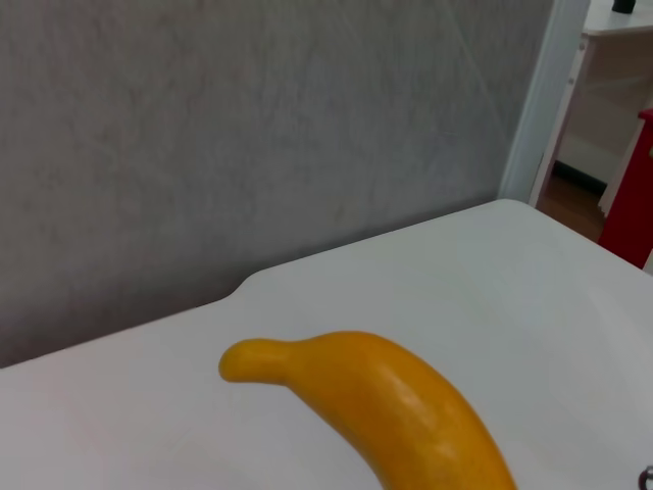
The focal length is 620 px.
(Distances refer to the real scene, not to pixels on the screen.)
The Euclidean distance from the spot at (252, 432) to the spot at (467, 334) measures 20.8cm.
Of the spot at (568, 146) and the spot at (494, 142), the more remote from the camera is the spot at (568, 146).
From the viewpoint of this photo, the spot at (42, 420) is 44.8cm away.
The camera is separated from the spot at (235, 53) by 47.9cm.
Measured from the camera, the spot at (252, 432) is 43.9cm away.
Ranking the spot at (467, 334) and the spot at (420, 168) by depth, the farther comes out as the spot at (420, 168).
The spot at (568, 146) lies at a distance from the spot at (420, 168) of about 170.6cm.
